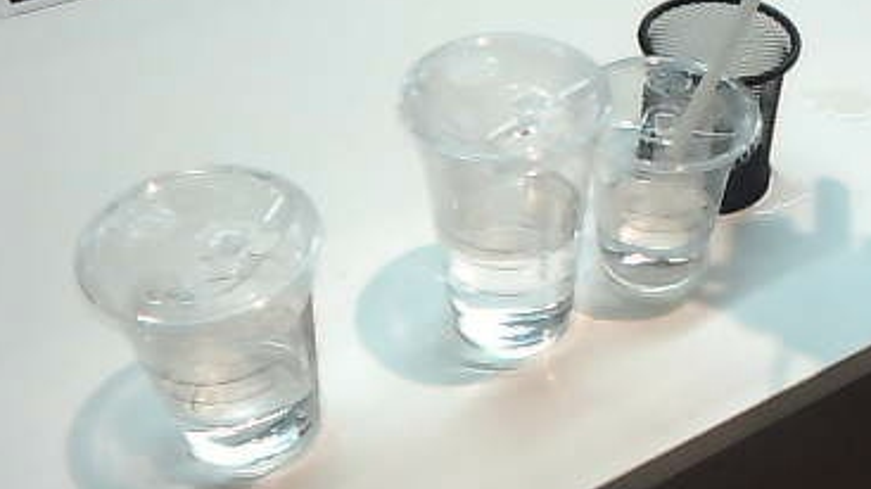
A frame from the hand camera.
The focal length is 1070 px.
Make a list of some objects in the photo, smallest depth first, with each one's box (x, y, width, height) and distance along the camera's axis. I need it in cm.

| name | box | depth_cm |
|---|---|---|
| clear plastic cup | [76, 166, 247, 311] | 43.7 |
| clear plastic cup | [401, 33, 204, 328] | 47.3 |
| clear plastic cup | [593, 57, 169, 240] | 52.9 |

